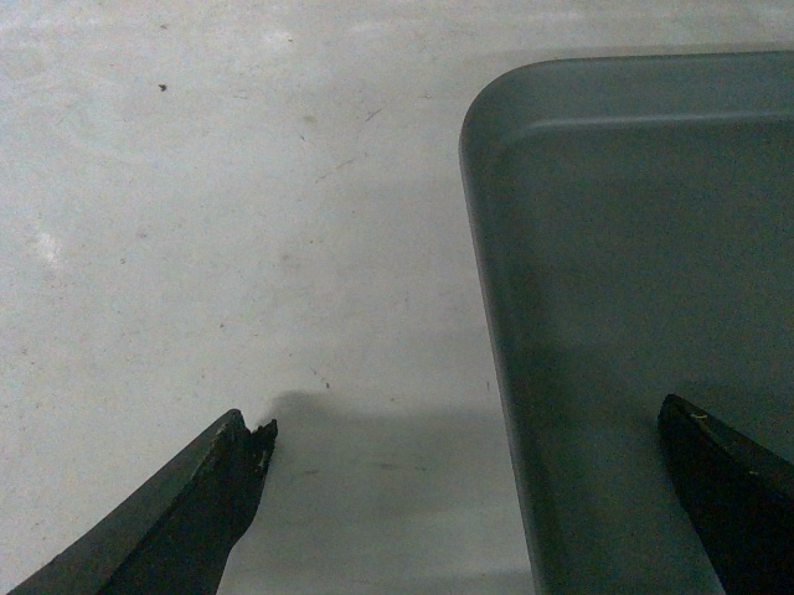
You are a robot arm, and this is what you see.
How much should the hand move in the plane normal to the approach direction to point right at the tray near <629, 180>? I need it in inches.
It's 2.2 in to the right and 1.1 in up.
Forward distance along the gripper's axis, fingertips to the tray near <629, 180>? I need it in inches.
2.6 in forward.
